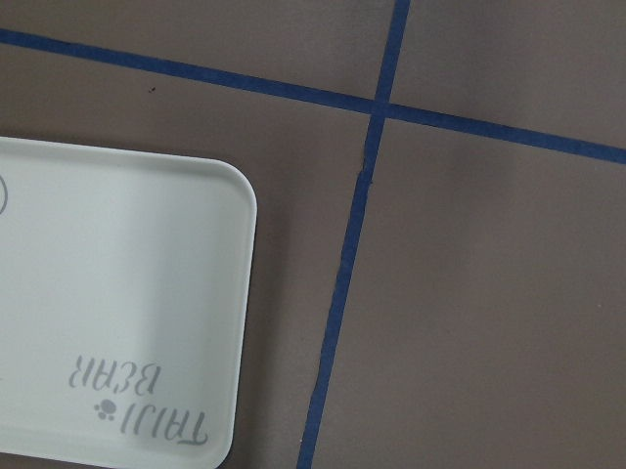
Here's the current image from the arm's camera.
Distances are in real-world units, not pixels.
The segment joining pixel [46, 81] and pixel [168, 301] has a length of 180 mm.
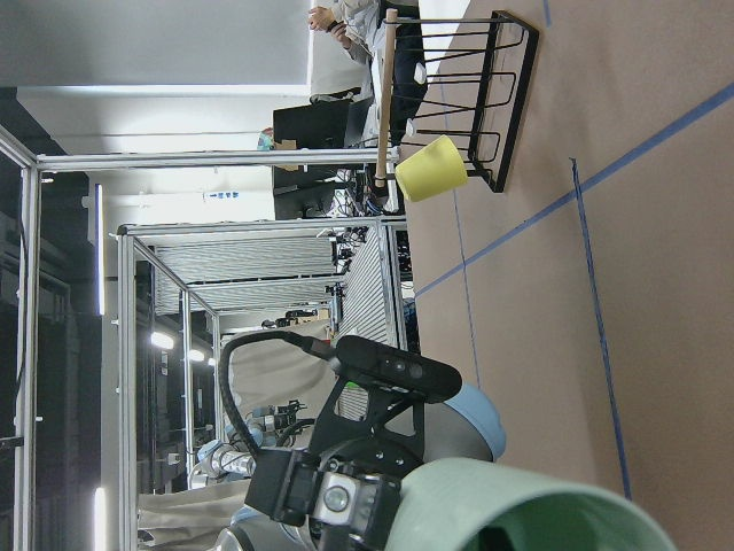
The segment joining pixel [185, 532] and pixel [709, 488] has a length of 1662 mm.
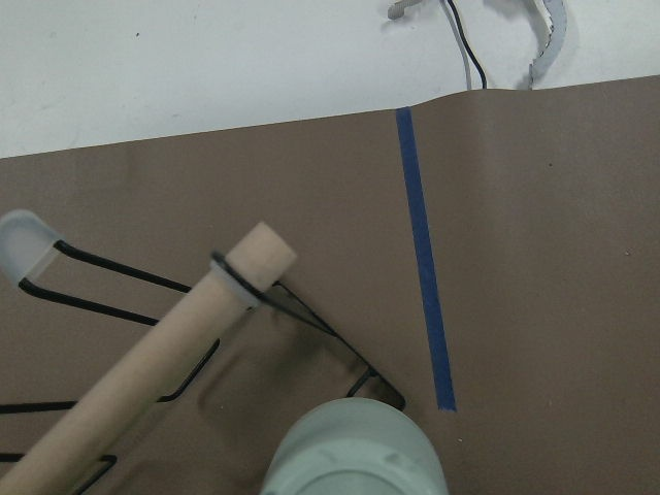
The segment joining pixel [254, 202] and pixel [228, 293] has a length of 209 mm.
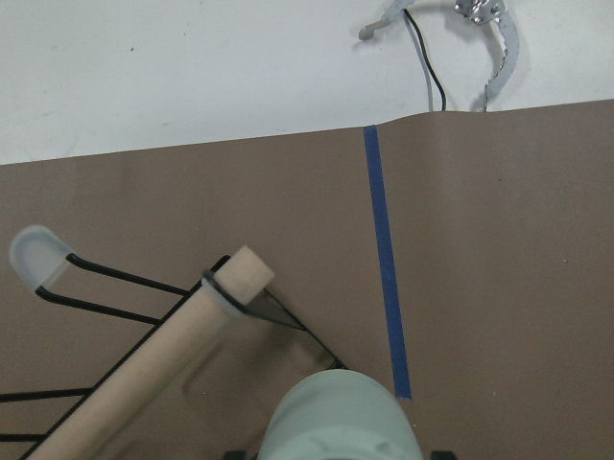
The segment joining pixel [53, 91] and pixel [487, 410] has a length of 540 mm.
